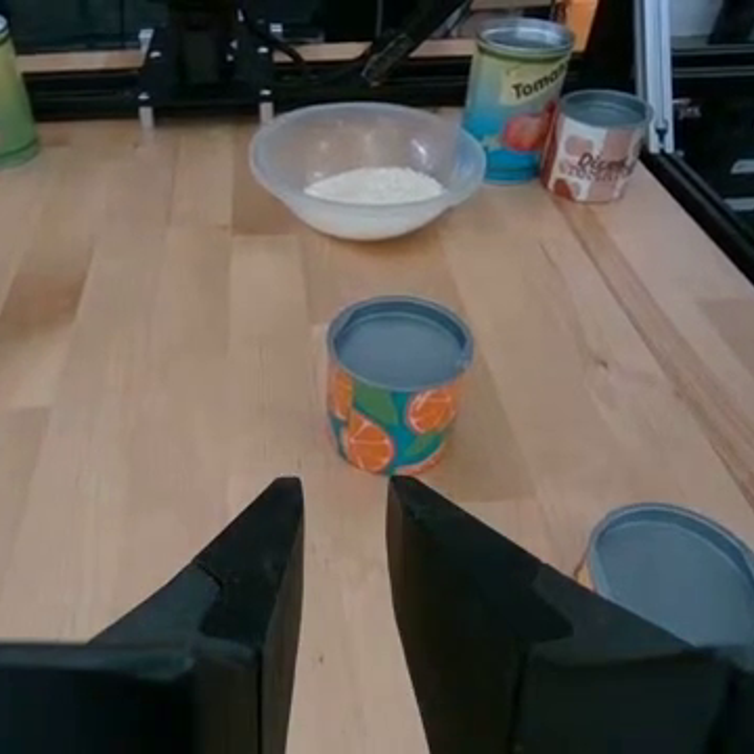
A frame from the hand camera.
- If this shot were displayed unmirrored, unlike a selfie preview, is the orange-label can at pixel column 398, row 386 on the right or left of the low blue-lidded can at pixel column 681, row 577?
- left
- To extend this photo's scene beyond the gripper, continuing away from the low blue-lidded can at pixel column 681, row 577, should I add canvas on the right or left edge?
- left
